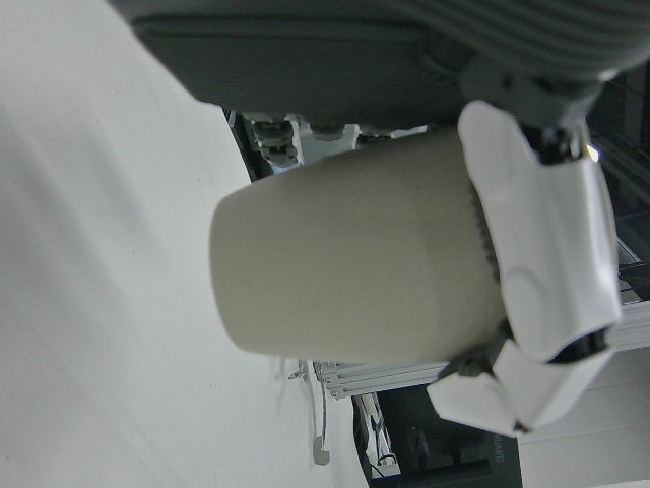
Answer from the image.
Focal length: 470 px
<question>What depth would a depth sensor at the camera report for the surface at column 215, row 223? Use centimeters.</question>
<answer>13.4 cm.</answer>
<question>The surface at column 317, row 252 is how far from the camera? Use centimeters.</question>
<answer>11.7 cm.</answer>
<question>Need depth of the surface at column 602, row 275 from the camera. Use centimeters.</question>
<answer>7.8 cm.</answer>
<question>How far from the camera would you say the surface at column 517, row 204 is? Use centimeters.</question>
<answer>7.9 cm.</answer>
